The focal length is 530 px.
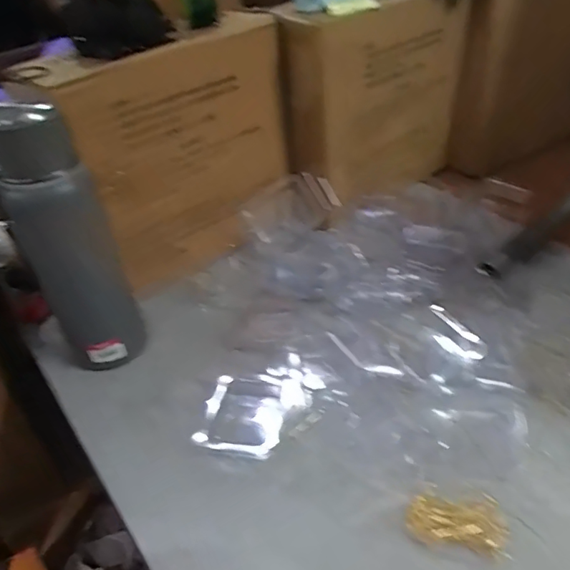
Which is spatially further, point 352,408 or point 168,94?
point 168,94

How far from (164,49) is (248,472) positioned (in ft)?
1.435

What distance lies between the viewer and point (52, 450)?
75.2 centimetres

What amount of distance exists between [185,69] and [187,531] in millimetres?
460

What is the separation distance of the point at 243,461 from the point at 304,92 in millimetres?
438

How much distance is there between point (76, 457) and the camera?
0.765m

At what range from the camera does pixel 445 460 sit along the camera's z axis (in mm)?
455

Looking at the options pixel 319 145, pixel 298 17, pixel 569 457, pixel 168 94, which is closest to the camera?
pixel 569 457

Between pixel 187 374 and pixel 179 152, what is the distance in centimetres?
25.8

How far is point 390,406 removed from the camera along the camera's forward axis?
49.9 cm

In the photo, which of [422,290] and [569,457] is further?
[422,290]

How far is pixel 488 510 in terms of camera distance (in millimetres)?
411

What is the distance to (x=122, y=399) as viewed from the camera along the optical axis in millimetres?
536

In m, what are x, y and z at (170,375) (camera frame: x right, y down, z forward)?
(-0.121, 0.096, 0.561)

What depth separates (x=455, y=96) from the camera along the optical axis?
0.789m

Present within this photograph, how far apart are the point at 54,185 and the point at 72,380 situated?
0.729 ft

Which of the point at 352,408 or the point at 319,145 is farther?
the point at 319,145

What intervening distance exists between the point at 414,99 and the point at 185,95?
0.328 m

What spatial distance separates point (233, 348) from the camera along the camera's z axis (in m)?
0.586

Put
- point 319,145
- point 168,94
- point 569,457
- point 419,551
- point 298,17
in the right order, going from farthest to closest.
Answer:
point 319,145
point 298,17
point 168,94
point 569,457
point 419,551

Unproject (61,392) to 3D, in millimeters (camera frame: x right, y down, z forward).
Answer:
(-235, 113, 555)

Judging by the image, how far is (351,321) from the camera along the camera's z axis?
0.570 m

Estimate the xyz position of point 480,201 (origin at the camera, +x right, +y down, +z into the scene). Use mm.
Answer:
(270, -115, 727)
